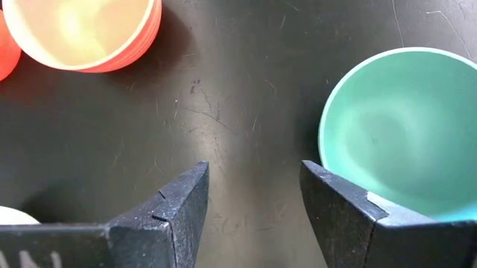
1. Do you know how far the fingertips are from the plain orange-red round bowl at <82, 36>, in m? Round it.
Right now, the plain orange-red round bowl at <82, 36> is 0.29 m from the gripper tips.
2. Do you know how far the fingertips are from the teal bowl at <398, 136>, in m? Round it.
Right now, the teal bowl at <398, 136> is 0.21 m from the gripper tips.
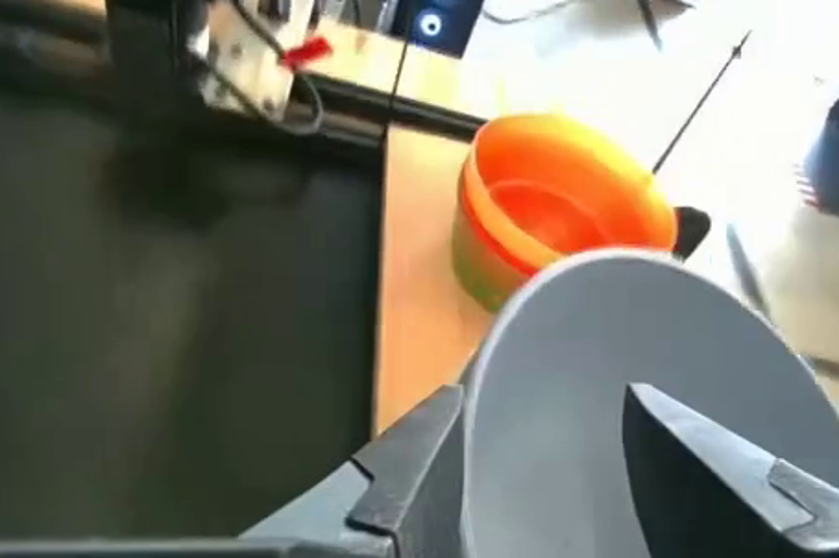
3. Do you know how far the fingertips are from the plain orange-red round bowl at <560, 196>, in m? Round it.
Right now, the plain orange-red round bowl is 0.29 m from the gripper tips.
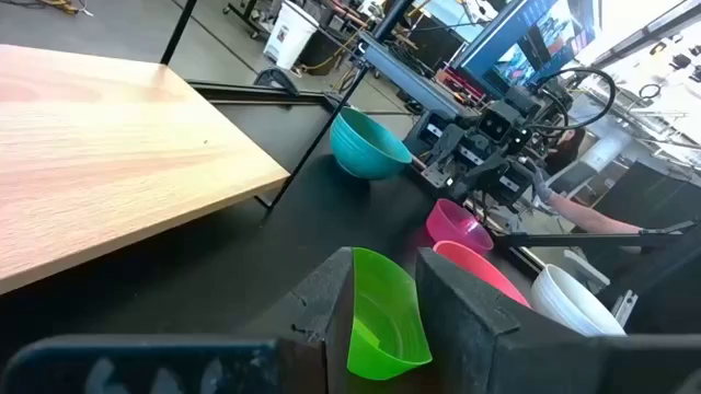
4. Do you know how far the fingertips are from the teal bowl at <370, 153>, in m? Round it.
Right now, the teal bowl at <370, 153> is 0.44 m from the gripper tips.
